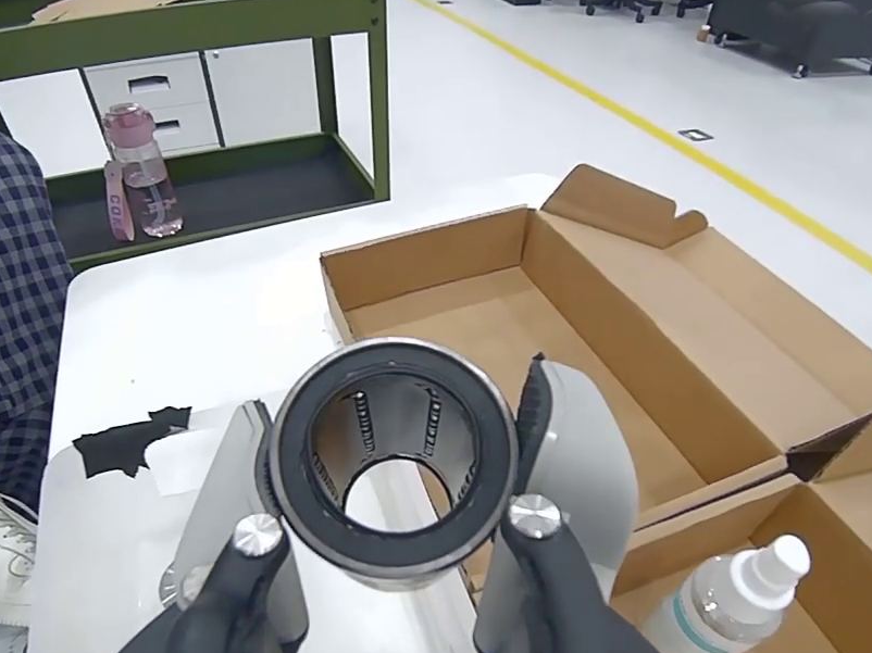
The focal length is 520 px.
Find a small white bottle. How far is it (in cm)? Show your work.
Location: (726, 600)
Endpoints: (706, 561), (760, 642)
Size in pixels = sqrt((760 - 706)^2 + (642 - 561)^2) = 97 px
Actual size ≈ 4.0 cm
Depth = focal length * actual size / size in pixels = 520 * 4.0 / 97 = 21.4 cm
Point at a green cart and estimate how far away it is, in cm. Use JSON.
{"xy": [170, 27], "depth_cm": 64.8}
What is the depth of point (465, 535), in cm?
10.1
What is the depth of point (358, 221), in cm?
61.3
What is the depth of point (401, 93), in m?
2.518
